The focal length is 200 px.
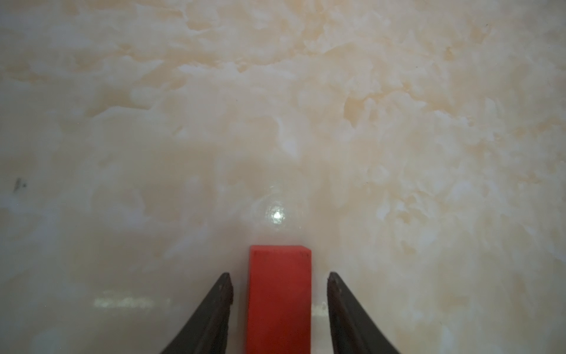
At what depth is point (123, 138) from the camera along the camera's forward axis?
99 millimetres

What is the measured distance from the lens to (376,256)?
117mm

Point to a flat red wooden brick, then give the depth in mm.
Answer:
(279, 306), 81 mm

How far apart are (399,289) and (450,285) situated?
0.130 ft

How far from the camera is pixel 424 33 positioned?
16.6cm

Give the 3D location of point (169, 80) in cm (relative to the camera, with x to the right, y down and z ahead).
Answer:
(-6.1, -4.7, 10.9)

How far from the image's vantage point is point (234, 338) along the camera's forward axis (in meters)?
0.094

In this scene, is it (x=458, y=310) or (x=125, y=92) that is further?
(x=458, y=310)

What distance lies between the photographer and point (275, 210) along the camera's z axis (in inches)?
4.28

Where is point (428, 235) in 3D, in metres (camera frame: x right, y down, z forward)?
(0.097, 0.038, 0.129)

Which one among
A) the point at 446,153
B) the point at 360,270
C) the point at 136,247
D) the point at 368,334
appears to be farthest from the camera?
the point at 446,153

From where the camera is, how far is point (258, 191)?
0.356ft

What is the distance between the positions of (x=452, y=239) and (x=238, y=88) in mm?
168

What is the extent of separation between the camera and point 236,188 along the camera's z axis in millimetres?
106

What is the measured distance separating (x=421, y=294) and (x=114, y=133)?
0.627 feet

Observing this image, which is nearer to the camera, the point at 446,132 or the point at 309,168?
the point at 309,168

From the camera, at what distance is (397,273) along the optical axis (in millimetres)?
119

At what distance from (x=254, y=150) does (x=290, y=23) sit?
8.9cm
